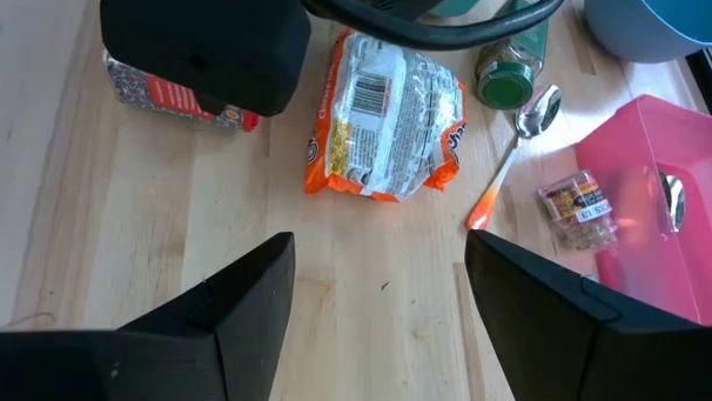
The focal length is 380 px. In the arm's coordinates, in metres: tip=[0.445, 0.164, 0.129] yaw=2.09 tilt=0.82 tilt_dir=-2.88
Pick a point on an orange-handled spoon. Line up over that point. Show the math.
Orange-handled spoon: at (514, 148)
Where the gripper would land: (310, 306)
Gap right in the image ≈ 0.172 m
Gap up in the image ≈ 0.138 m
Image right, in the arm's axes = (cos(yaw), sin(yaw)) = (cos(2.09), sin(2.09)) = (-0.496, 0.868)
Image up, in the arm's axes = (-sin(yaw), cos(yaw)) = (-0.868, -0.496)
Move = gap right × image right + gap up × image up = 0.172 × (-0.496, 0.868) + 0.138 × (-0.868, -0.496) = (-0.205, 0.081) m
Target = tip + move = (0.445, 0.164) + (-0.205, 0.081) = (0.240, 0.245) m
Distance to move = √((-0.205)² + 0.081²) = 0.220 m
Lined up to begin with (within 0.02 m)? 0.220 ≥ 0.02, so no
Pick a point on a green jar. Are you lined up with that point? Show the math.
Green jar: at (504, 78)
Where the gripper would land: (310, 306)
Gap right in the image ≈ 0.146 m
Gap up in the image ≈ 0.181 m
Image right, in the arm's axes = (cos(yaw), sin(yaw)) = (cos(2.09), sin(2.09)) = (-0.496, 0.868)
Image up, in the arm's axes = (-sin(yaw), cos(yaw)) = (-0.868, -0.496)
Move = gap right × image right + gap up × image up = 0.146 × (-0.496, 0.868) + 0.181 × (-0.868, -0.496) = (-0.230, 0.037) m
Target = tip + move = (0.445, 0.164) + (-0.230, 0.037) = (0.215, 0.201) m
Distance to move = √((-0.230)² + 0.037²) = 0.233 m
Lined up (within 0.02 m)? 0.233 ≥ 0.02, so no
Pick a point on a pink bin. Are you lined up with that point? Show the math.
Pink bin: at (659, 213)
Where the gripper would land: (310, 306)
Gap right in the image ≈ 0.249 m
Gap up in the image ≈ 0.069 m
Image right, in the arm's axes = (cos(yaw), sin(yaw)) = (cos(2.09), sin(2.09)) = (-0.496, 0.868)
Image up, in the arm's axes = (-sin(yaw), cos(yaw)) = (-0.868, -0.496)
Move = gap right × image right + gap up × image up = 0.249 × (-0.496, 0.868) + 0.069 × (-0.868, -0.496) = (-0.183, 0.182) m
Target = tip + move = (0.445, 0.164) + (-0.183, 0.182) = (0.262, 0.346) m
Distance to move = √((-0.183)² + 0.182²) = 0.258 m
Lined up (within 0.02 m)? 0.258 ≥ 0.02, so no
